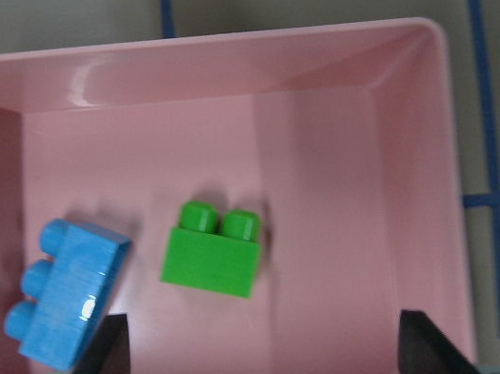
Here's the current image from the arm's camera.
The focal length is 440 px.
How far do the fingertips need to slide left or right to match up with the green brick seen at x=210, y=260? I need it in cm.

2.5 left

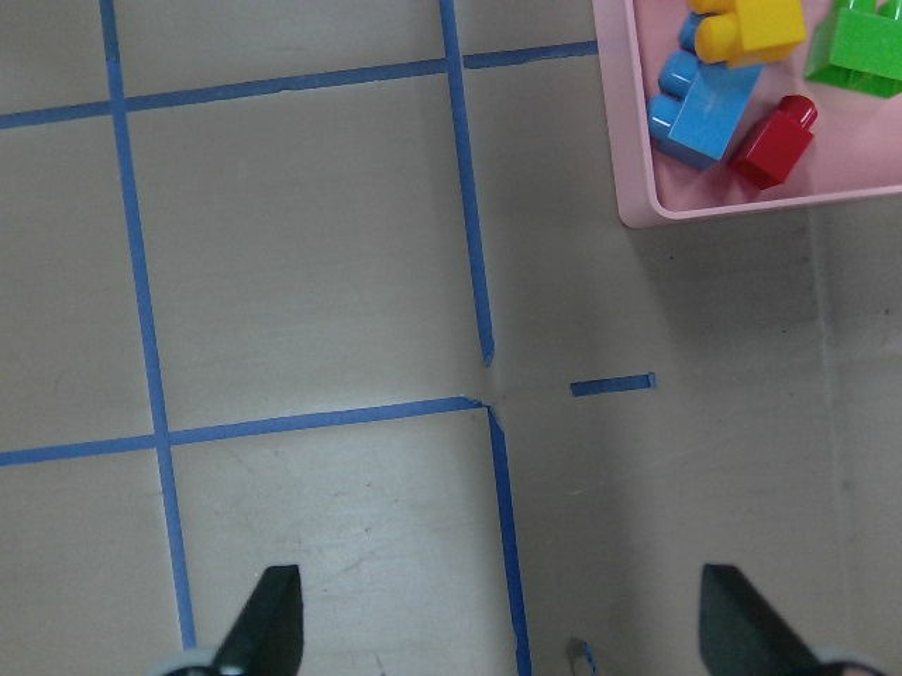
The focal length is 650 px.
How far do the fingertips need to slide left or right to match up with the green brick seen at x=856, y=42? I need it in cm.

25.2 right

